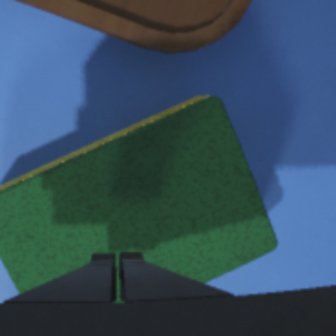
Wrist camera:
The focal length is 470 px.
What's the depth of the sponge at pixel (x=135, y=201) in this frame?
It's roughly 18.4 centimeters from the lens.

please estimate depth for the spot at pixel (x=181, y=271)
19.0 centimeters from the camera.

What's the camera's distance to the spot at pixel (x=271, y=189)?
Its depth is about 22.7 centimeters.

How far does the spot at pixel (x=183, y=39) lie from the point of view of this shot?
Around 19.9 centimeters.

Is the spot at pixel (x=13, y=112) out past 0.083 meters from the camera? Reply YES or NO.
YES

